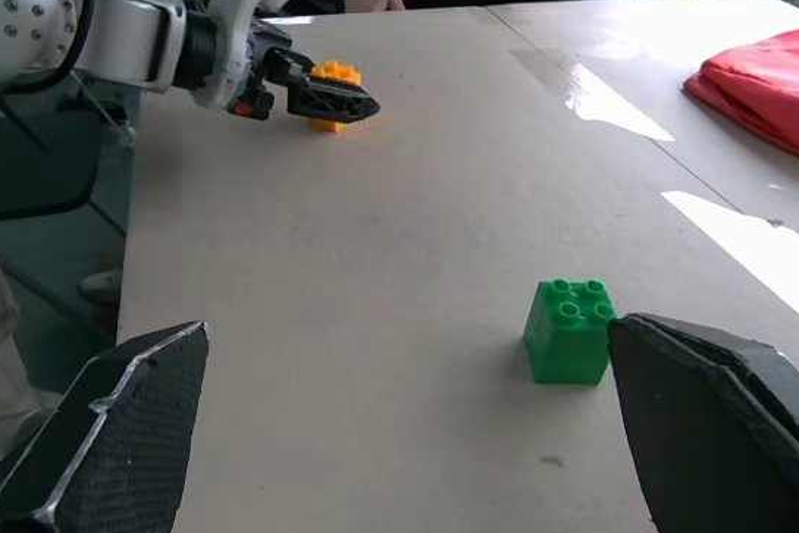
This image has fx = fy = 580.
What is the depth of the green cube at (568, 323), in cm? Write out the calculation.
Real size ≈ 4.7 cm
Edge pixels: (565, 384), (571, 282)
Apparent size = √((571 − 565)² + (384 − 282)²) = 102 px
Distance = focal length × real size / apparent size = 580 × 4.7 / 102 = 26.7 cm
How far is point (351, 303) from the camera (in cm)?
30.7
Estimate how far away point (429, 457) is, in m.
0.237
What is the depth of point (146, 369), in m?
0.075
